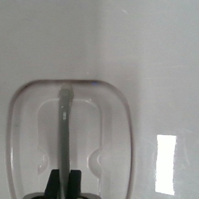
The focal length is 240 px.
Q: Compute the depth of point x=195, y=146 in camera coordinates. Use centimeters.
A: 18.8
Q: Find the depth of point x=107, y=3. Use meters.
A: 0.180
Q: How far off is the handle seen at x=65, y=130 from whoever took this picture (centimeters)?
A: 17.4
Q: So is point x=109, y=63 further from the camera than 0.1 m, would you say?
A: Yes
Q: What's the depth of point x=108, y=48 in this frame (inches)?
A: 7.2
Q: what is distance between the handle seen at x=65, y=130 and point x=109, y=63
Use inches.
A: 2.4
